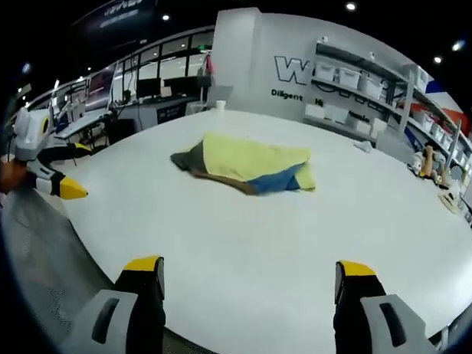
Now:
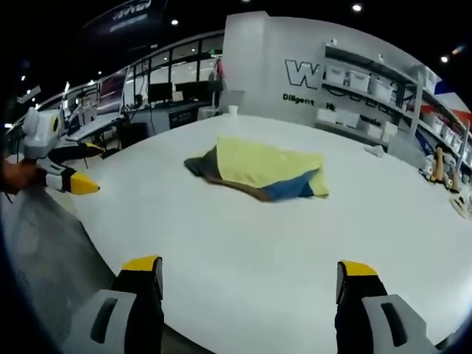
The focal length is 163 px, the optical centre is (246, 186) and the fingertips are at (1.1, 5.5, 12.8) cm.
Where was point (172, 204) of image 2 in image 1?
[159, 200]
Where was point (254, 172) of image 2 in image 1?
[240, 166]
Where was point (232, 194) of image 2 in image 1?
[219, 188]
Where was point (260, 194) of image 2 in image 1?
[246, 187]
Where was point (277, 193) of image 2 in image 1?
[263, 186]
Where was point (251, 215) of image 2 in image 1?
[239, 210]
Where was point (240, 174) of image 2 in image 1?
[226, 168]
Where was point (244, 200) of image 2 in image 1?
[231, 194]
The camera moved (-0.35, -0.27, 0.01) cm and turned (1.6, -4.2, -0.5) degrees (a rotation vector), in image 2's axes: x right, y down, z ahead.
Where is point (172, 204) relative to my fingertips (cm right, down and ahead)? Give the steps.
Same point in image 1: (159, 200)
Lens distortion: too large to triangulate
Estimated depth ≈ 27.5 cm
Right of the camera ≈ -13.6 cm
Down from the camera ≈ 3.4 cm
Offset = (right, down, depth) - fingertips = (-13.6, 3.4, 27.5) - (1.1, 5.5, 12.8) = (-14.7, -2.1, 14.7) cm
Would closing now pinch that exact spot? no
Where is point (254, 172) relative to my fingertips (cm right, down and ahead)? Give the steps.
Same point in image 1: (240, 166)
Lens distortion: small
Corrected for the turn = (240, 166) rotated by (-1.6, 4.2, 0.5) degrees = (252, 171)
Parallax in x = 252 - 254 = -2 px, too small to triangulate
Estimated depth ≈ 37.9 cm
Right of the camera ≈ 1.8 cm
Down from the camera ≈ -3.4 cm
Offset = (right, down, depth) - fingertips = (1.8, -3.4, 37.9) - (1.1, 5.5, 12.8) = (0.7, -8.9, 25.1) cm
Would closing now pinch that exact spot? no
